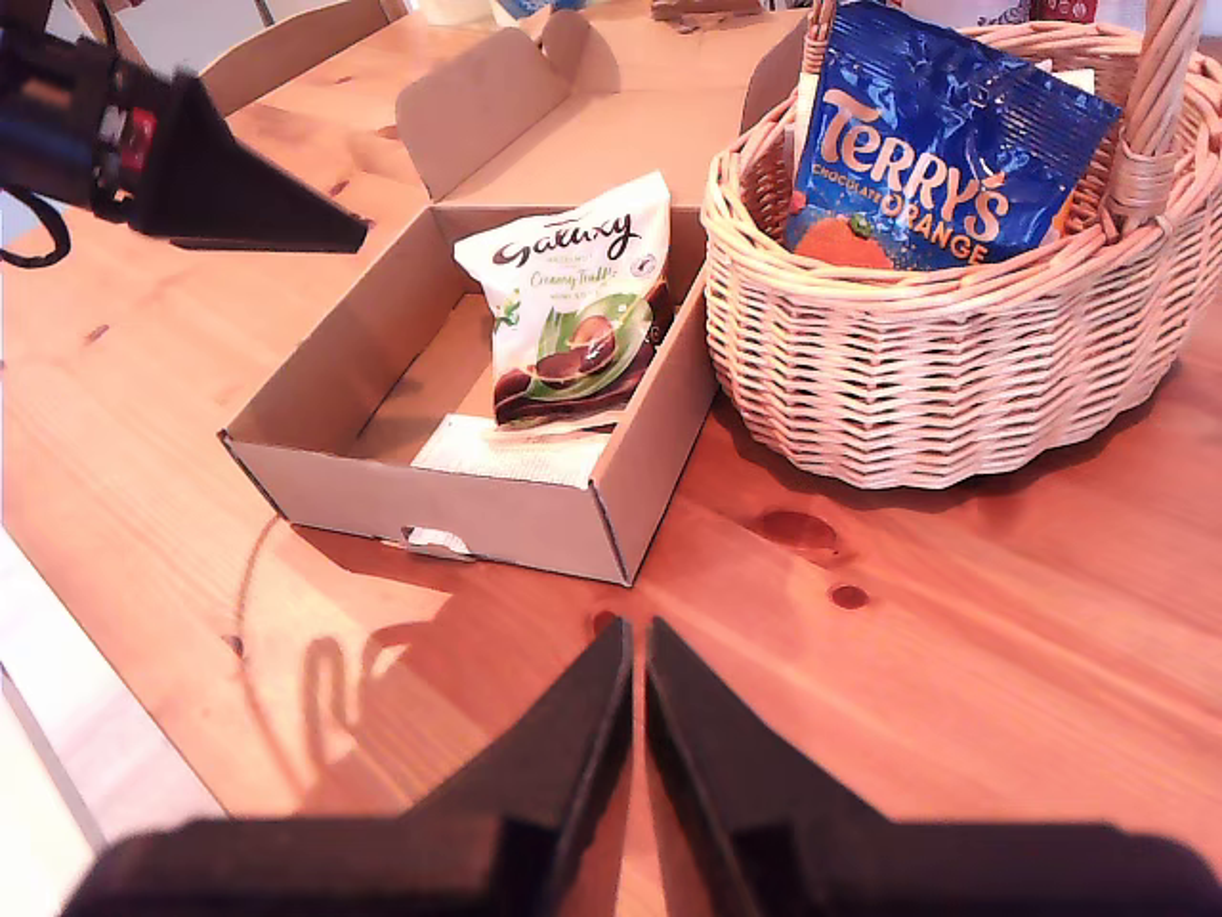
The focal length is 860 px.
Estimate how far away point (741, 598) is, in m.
0.36
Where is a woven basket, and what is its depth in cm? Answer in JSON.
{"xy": [917, 365], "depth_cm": 31.8}
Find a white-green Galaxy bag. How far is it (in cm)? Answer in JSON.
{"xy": [575, 308], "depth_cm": 45.3}
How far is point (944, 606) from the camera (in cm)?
34.2
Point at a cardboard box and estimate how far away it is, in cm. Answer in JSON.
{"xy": [449, 505], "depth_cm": 37.2}
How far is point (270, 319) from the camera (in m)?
0.60
